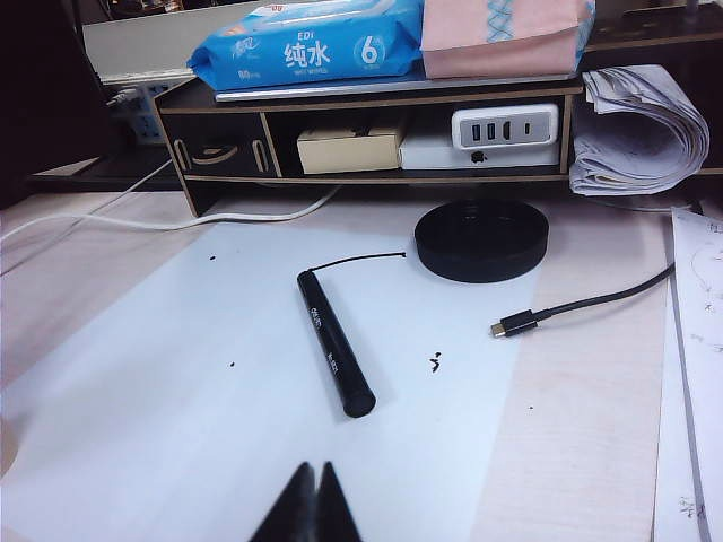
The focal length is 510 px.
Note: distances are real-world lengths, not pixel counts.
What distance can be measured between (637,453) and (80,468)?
284 mm

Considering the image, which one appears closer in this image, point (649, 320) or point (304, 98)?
point (649, 320)

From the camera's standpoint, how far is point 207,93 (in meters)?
0.482

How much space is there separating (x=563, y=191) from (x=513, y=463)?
0.287 metres

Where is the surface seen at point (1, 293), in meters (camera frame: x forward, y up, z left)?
(0.452, -0.021, 0.322)

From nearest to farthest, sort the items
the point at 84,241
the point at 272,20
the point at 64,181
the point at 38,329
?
the point at 38,329
the point at 272,20
the point at 84,241
the point at 64,181

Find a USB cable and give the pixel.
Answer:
(520, 323)

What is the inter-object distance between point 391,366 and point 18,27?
1.585 ft

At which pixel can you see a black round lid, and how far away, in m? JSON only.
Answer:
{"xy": [481, 241], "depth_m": 0.387}

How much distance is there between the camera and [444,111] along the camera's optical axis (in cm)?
46.5

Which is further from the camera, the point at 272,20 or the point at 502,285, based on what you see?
the point at 272,20

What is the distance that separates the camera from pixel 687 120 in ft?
1.059

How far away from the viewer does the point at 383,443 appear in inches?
10.42

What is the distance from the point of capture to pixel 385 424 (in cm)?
27.4

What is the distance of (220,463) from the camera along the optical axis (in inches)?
10.59

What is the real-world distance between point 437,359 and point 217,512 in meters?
0.143

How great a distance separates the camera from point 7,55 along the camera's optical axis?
494 millimetres

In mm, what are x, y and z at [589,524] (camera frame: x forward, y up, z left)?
(216, -107, -93)

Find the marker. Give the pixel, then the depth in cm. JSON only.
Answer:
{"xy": [334, 356], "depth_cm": 30.3}

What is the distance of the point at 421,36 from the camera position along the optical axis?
15.33 inches
